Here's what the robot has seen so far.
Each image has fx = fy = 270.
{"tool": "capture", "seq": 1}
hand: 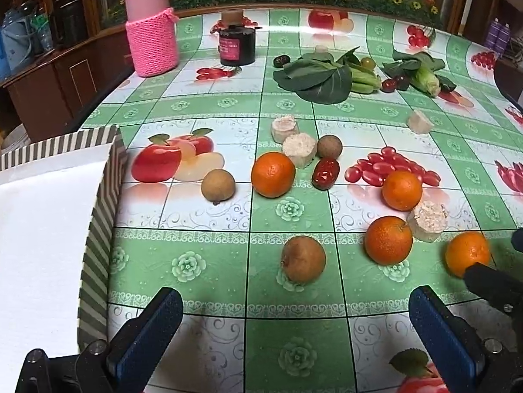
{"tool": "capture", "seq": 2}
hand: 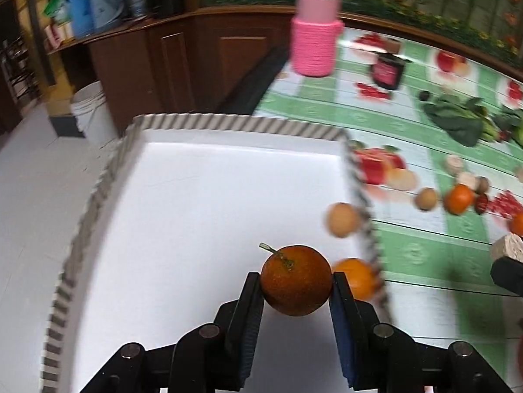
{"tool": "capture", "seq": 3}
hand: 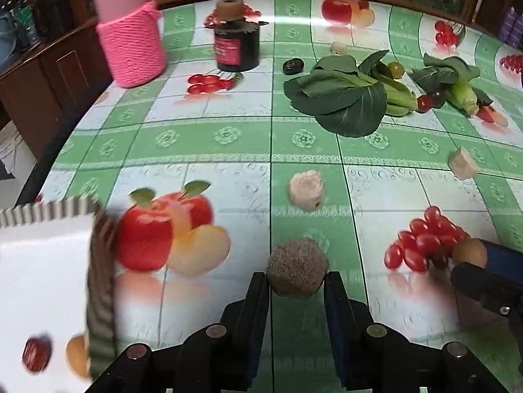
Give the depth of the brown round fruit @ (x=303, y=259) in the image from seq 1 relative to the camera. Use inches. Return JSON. {"result_in": 5.7}
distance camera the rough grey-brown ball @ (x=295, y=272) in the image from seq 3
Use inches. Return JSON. {"result_in": 4.5}
